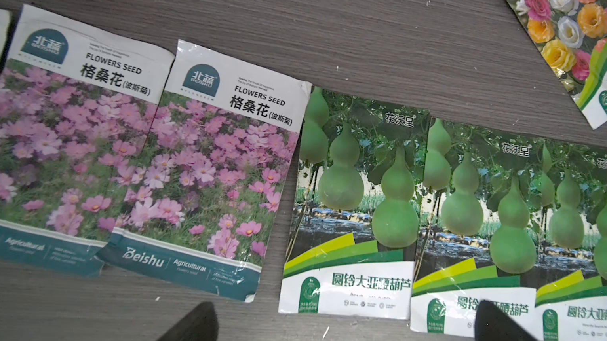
The purple-pink flower packets near <216, 169> is the goal: which vertical direction on screen gets the mixed-bloom packet there? -> down
is the gourd packets near <356, 207> farther than 0.058 m from the gripper fingertips, measured straight-line? Answer yes or no. -> yes
In the photo, is the mixed-bloom packet right or left of the gourd packets near <356, 207>? -> right
Which side of the image would the mixed-bloom packet move toward on its way to the purple-pink flower packets near <216, 169>, the left or the right? -> left
Is it true that advancing the gripper 0.1 m would make its fingertips overshoot the mixed-bloom packet? Answer yes or no. -> no
Does a forward move of 0.07 m leave the gripper's fingertips short of the purple-pink flower packets near <216, 169>? Answer yes or no. -> yes
